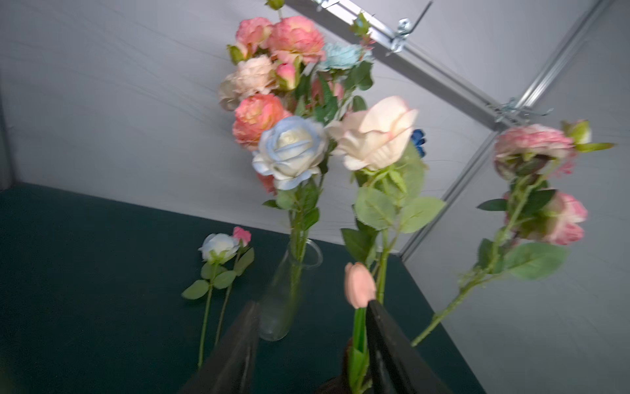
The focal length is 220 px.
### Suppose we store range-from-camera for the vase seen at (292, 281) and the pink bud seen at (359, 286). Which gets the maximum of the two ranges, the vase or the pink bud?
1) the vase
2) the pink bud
1) the vase

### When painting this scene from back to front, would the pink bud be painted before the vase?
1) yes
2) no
2) no

